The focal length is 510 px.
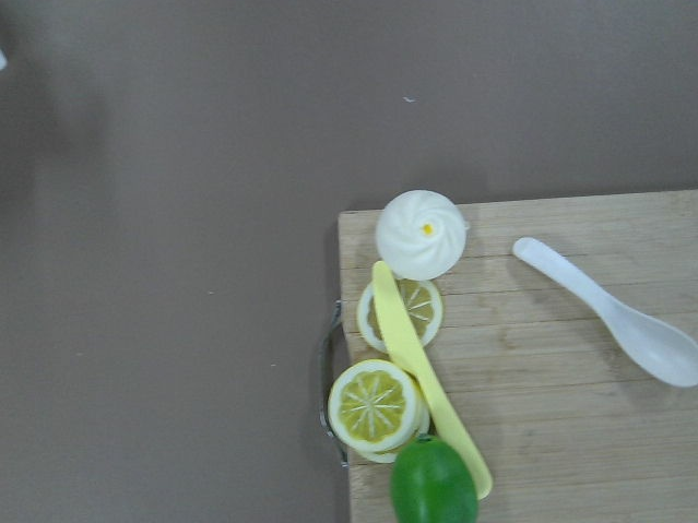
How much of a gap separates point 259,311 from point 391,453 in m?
0.133

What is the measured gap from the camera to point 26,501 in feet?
1.163

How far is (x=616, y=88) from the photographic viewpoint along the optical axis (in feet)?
1.236

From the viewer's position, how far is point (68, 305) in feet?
1.192

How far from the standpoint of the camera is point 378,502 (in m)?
0.345

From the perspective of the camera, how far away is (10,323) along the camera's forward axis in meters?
0.362

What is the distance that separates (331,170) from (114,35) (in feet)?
0.623

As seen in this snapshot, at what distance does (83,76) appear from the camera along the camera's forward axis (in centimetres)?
37.4

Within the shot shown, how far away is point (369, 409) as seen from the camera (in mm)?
331

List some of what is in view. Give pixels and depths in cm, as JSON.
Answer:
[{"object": "spoon", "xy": [622, 321], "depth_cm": 33.9}]

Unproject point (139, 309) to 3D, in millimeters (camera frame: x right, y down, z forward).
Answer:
(-150, 34, 364)

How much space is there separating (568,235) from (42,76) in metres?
0.398

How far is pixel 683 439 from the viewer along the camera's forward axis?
35.0 cm

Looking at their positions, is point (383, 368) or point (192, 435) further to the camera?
point (192, 435)

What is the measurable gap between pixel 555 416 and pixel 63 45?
443 millimetres

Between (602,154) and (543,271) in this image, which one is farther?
(602,154)

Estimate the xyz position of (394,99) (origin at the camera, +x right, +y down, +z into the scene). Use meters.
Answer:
(0.034, -0.119, 0.375)
